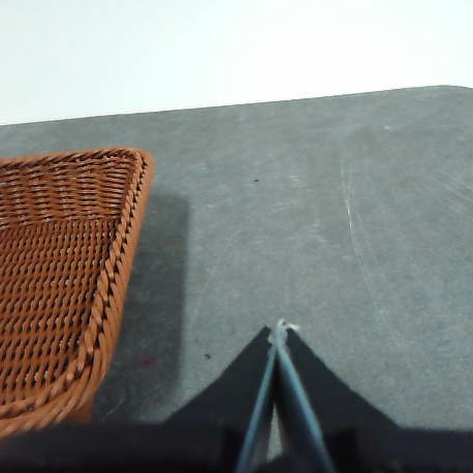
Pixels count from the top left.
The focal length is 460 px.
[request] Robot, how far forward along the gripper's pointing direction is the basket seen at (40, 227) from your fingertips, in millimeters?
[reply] 270 millimeters
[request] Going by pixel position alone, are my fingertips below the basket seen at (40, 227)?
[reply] yes
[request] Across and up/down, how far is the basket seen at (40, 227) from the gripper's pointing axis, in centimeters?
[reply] left: 20.8 centimeters and down: 5.9 centimeters
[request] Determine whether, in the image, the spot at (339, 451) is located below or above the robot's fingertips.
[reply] below
